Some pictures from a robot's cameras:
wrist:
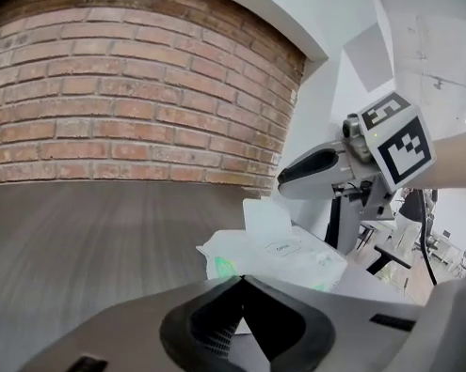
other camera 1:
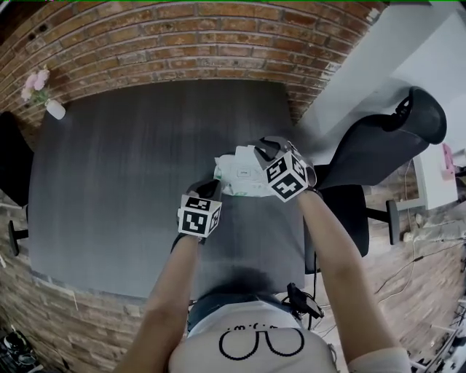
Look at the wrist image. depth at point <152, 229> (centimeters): 20.9
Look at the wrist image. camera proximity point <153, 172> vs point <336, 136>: point <153, 172>
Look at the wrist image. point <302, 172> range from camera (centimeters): 21.2
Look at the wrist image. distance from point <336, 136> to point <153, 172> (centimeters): 73.2
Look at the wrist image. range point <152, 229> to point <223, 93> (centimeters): 46.9
